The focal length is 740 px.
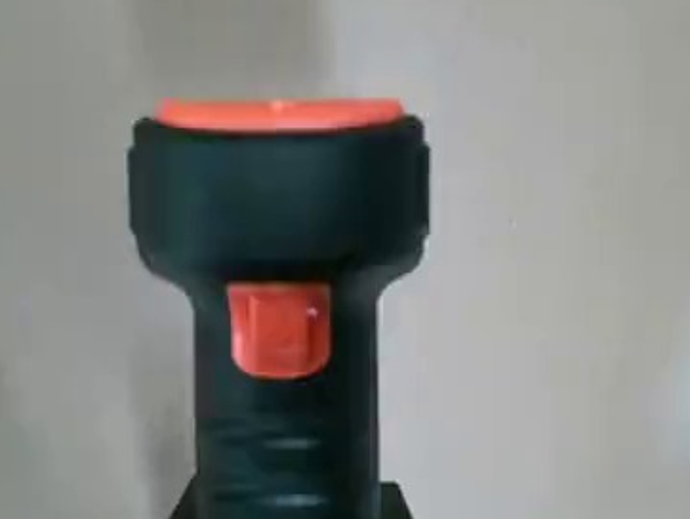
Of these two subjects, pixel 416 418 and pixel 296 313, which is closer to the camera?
pixel 296 313

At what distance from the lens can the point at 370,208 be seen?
0.362 feet

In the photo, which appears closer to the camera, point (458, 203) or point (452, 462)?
point (458, 203)

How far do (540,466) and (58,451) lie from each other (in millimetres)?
292

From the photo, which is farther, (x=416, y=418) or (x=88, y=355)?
(x=416, y=418)

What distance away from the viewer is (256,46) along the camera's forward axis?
32.0cm

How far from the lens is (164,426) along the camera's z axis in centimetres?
42.7

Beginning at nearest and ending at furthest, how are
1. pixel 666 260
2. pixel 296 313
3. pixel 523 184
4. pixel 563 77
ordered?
pixel 296 313, pixel 563 77, pixel 523 184, pixel 666 260

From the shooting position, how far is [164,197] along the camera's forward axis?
0.360 ft

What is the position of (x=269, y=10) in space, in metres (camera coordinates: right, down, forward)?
(-0.032, -0.105, 0.313)

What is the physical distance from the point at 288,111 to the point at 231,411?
0.155ft

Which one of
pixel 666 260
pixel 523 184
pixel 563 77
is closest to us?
pixel 563 77

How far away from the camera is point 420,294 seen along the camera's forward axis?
391 mm

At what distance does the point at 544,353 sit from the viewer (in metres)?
0.413

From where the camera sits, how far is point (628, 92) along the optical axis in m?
0.342

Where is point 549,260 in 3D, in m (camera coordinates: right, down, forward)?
(0.106, 0.001, 0.384)

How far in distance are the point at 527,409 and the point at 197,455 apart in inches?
13.36

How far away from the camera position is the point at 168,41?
317mm

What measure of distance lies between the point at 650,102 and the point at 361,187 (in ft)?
0.921

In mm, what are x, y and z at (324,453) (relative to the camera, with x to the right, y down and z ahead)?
(-3, 31, 116)

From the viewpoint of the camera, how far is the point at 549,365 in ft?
1.368

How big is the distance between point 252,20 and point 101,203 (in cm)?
11.4
